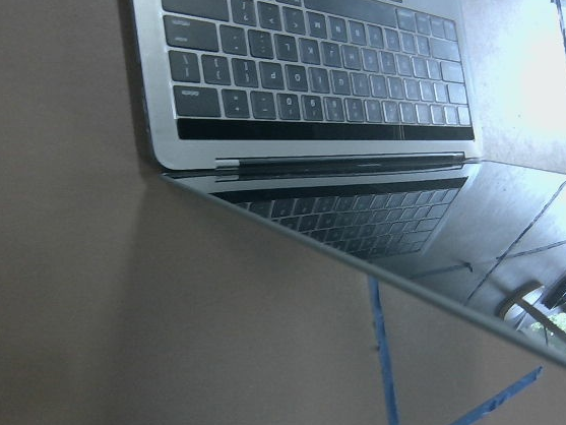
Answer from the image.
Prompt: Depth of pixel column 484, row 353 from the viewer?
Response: It's about 398 mm away.

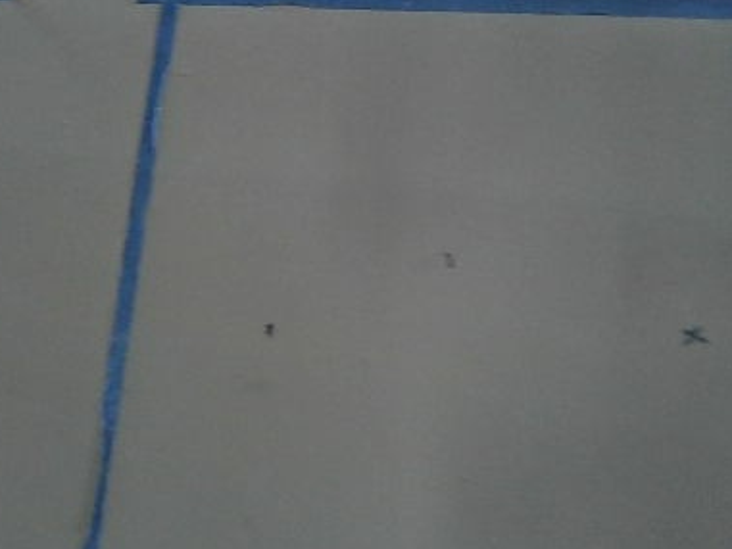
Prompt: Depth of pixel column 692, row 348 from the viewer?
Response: It's about 333 mm away.

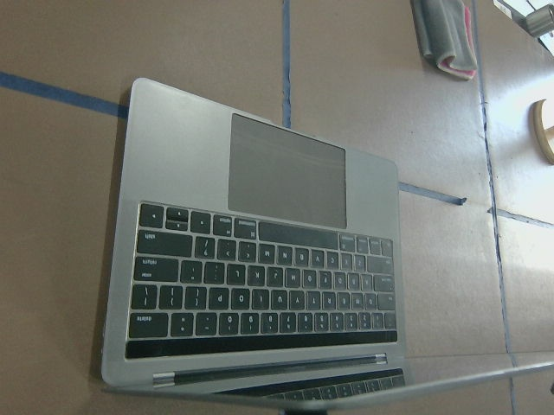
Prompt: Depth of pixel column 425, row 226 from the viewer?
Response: It's about 500 mm away.

